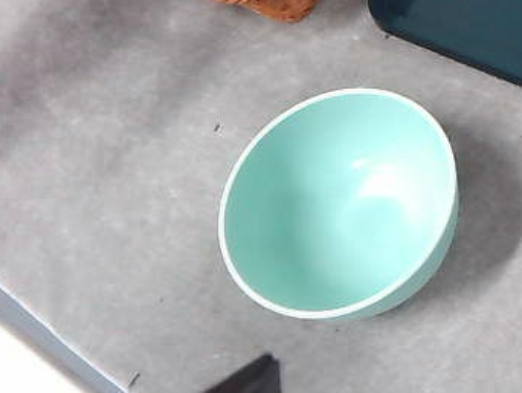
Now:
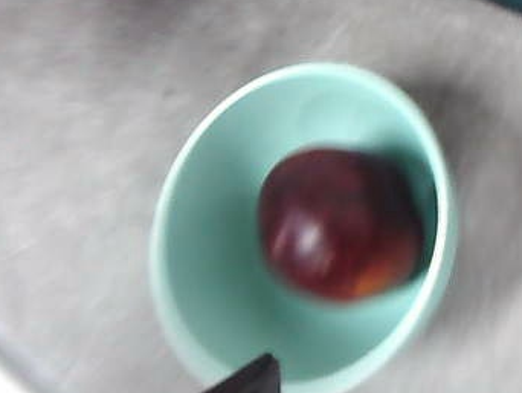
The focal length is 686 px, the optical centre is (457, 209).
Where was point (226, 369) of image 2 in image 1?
[270, 303]
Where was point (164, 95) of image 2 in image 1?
[213, 129]
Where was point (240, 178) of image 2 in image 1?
[289, 173]
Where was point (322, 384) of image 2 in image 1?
[350, 308]
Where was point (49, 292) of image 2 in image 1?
[91, 281]
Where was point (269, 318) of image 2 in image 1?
[297, 285]
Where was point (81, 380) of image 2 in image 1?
[113, 352]
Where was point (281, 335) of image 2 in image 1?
[307, 296]
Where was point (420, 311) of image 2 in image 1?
[429, 254]
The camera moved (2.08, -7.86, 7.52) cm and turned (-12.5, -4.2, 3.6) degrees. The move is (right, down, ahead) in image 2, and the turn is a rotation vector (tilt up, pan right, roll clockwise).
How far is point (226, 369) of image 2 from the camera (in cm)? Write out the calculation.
Same point in image 1: (270, 303)
Lens distortion: small
Without the rotation = (270, 303) rotated by (12.5, 4.2, -3.6) degrees = (326, 162)
Disparity in y = 162 - 369 = -207 px
Pixels from centre = 162 - 209 = -47 px
Depth = (focal length * move down - pixels from centre * move ahead) / disparity = (686 * (-7.86) - (-47) * 7.52) / (-207) = (-5391.96 - (-353.44)) / (-207) = -5038.52 / (-207) = 24.3 cm
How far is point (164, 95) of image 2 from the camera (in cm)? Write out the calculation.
Same point in image 1: (213, 129)
Lens distortion: small
Without the rotation = (213, 129) rotated by (12.5, 4.2, -3.6) degrees = (249, -11)
Disparity in y = -11 - 95 = -106 px
Pixels from centre = -11 - 209 = -220 px
Depth = (focal length * move down - pixels from centre * move ahead) / disparity = (686 * (-7.86) - (-220) * 7.52) / (-106) = (-5391.96 - (-1654.4)) / (-106) = -3737.56 / (-106) = 35.3 cm
